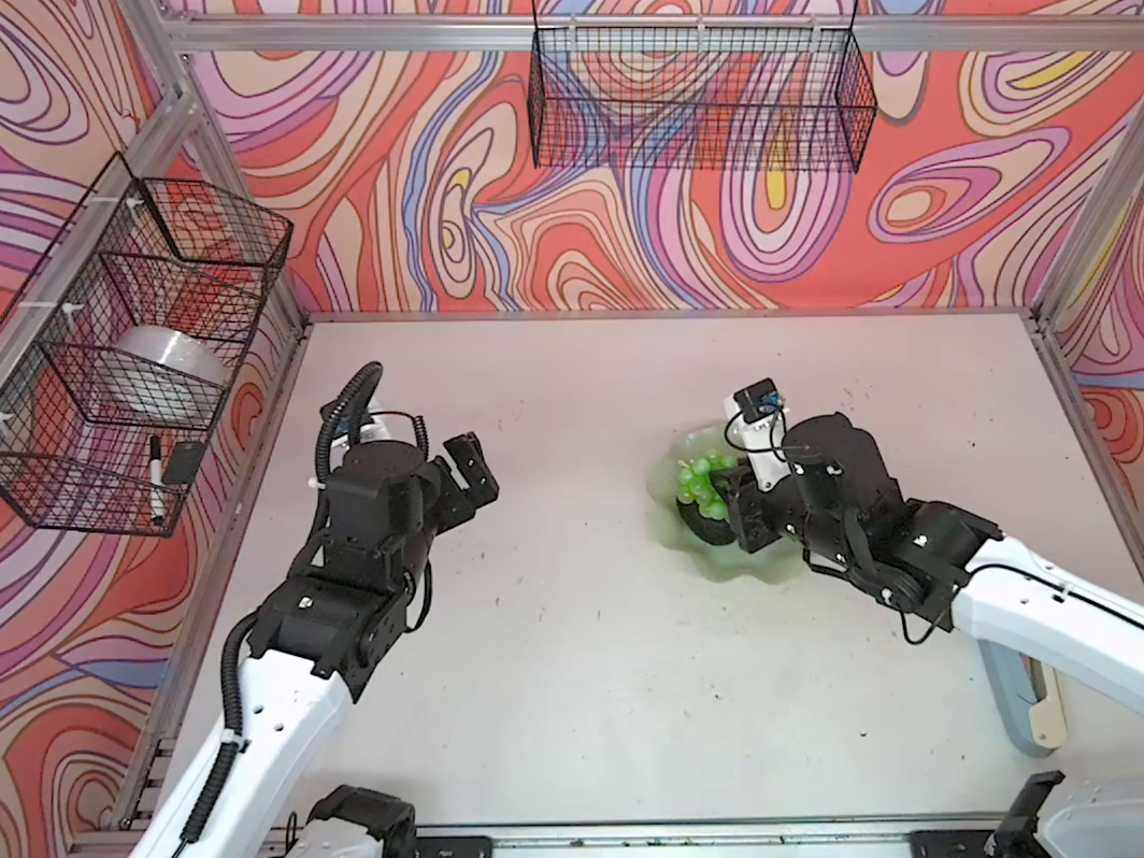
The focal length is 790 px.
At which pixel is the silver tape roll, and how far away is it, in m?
(192, 366), 0.747 m
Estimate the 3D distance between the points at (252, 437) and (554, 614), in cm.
54.7
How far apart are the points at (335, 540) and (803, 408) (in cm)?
73.6
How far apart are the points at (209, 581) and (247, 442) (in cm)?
21.7
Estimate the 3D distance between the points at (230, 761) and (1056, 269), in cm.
126.2
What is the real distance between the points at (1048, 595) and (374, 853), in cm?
54.3
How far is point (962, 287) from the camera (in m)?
1.266
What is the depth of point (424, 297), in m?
1.249
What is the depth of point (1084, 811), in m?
0.607
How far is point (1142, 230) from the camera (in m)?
1.062
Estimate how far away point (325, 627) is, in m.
0.519
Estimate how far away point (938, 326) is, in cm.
127.3
